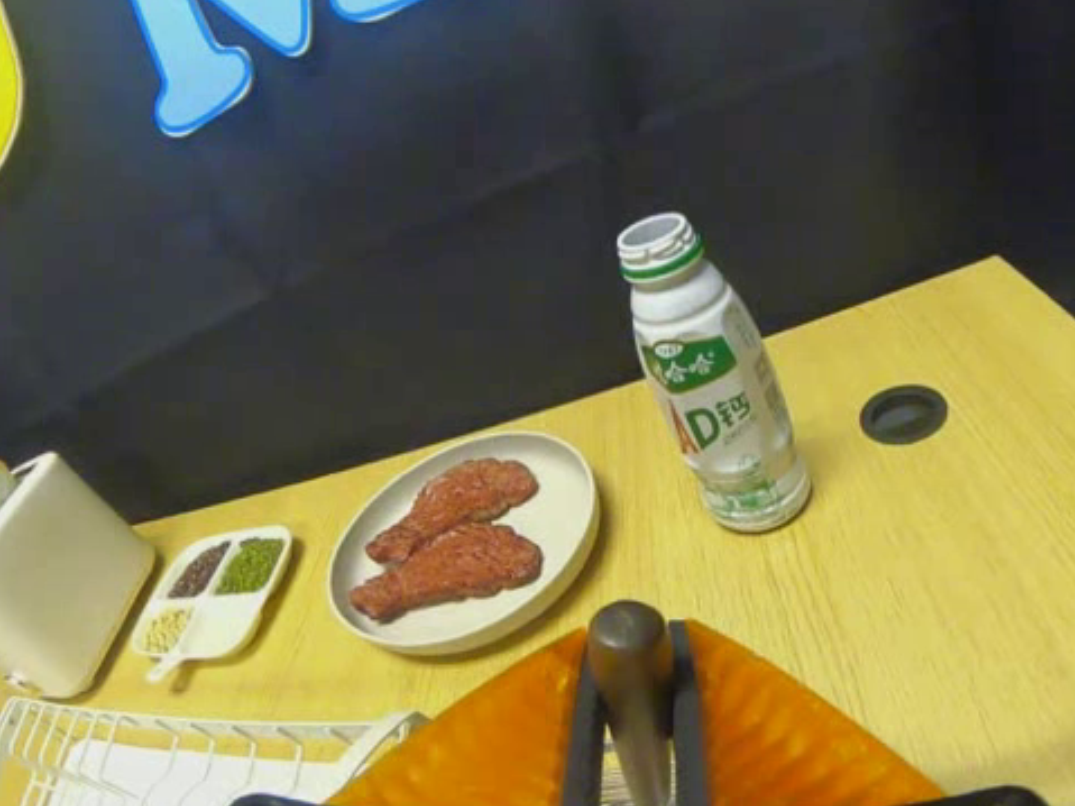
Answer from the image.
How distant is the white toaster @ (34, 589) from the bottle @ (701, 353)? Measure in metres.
0.565 m.
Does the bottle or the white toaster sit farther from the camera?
The white toaster.
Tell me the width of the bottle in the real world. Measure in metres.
0.054 m.
